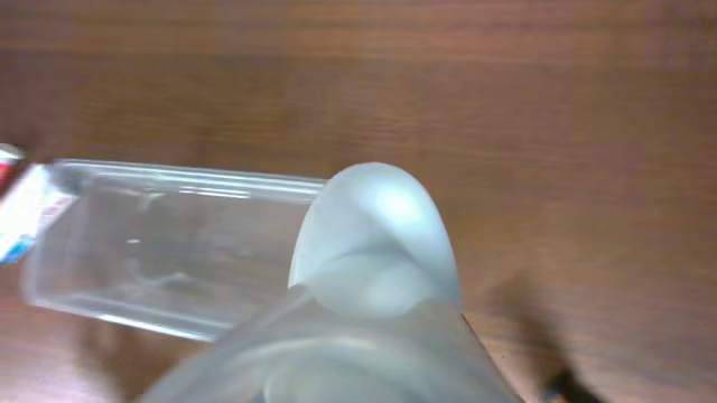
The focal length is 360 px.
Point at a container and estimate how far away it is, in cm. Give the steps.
Position in the image: (160, 258)
Endpoints: (162, 332), (180, 167)
Span in the image = √((180 - 162)² + (332 - 167)²) = 166 px
Real span ≈ 18.4 cm
Depth = focal length × real span / span in the image = 360 × 18.4 / 166 = 39.9 cm
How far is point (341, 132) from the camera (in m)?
0.381
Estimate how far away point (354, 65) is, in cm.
38.8
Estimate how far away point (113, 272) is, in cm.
41.8
